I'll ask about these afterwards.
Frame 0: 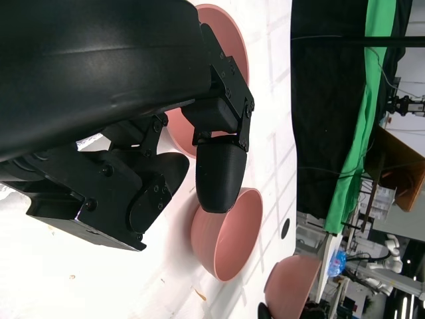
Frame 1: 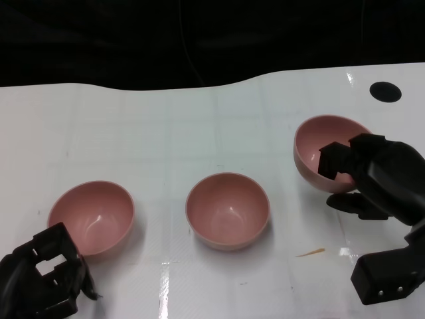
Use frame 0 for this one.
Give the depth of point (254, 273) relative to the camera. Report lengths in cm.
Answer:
58.3 centimetres
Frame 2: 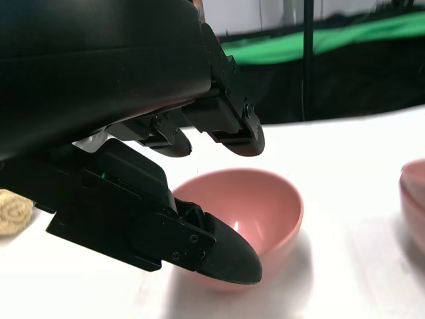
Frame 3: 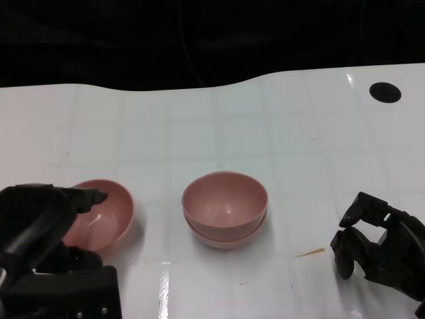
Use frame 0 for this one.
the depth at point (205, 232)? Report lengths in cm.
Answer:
29.6 centimetres
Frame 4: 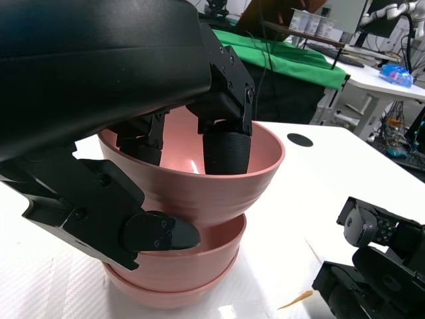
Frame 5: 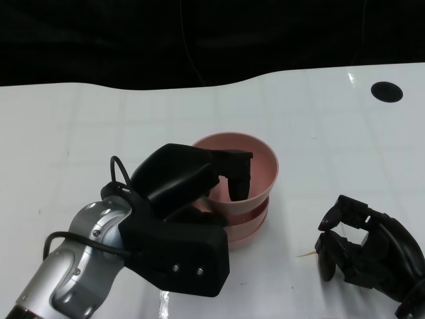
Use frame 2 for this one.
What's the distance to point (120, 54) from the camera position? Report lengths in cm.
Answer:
6.3 centimetres
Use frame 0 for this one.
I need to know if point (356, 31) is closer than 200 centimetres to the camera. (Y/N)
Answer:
Y
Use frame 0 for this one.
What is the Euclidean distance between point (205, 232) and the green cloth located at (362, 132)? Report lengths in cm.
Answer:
76.1 centimetres
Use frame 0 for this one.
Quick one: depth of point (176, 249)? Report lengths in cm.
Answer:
32.0 centimetres
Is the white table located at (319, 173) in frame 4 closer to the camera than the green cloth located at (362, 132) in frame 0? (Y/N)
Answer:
Y
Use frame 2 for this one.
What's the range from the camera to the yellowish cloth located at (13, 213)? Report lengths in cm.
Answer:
25.9 centimetres
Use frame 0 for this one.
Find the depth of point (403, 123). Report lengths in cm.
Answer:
142.4 centimetres
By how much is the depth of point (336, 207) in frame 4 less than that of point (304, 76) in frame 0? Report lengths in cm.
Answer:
43.4 centimetres
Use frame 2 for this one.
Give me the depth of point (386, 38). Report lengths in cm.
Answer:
69.0 centimetres
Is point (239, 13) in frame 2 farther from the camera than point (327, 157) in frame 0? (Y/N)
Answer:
N
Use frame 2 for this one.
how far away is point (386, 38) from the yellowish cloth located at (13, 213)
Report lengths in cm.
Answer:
86.6 centimetres
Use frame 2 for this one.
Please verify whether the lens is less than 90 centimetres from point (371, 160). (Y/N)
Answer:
Y
